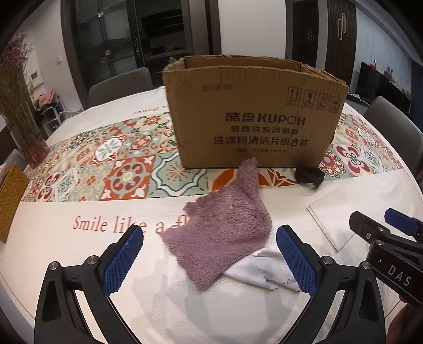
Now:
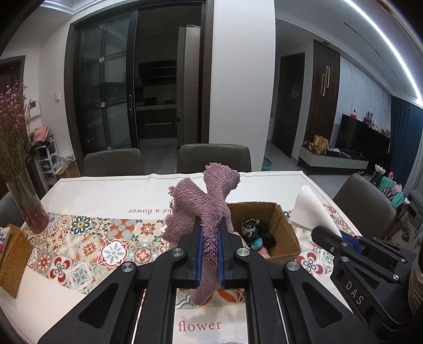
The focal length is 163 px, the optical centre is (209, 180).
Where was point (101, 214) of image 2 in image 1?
[102, 124]
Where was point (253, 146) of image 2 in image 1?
hidden
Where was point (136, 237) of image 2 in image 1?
[137, 129]
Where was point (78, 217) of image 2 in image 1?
[78, 135]
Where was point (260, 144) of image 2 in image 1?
hidden
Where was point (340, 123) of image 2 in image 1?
[360, 71]
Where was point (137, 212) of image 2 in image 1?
[141, 112]
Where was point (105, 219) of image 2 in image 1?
[106, 126]
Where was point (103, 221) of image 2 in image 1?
[103, 128]
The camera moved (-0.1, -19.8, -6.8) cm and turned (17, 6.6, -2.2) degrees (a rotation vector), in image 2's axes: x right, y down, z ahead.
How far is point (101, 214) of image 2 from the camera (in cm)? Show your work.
Same point in image 1: (102, 124)
Lens distortion: too large to triangulate
Depth ≈ 49.7 cm
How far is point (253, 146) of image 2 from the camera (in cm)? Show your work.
Same point in image 1: hidden, so can't triangulate
Depth ≈ 160.1 cm
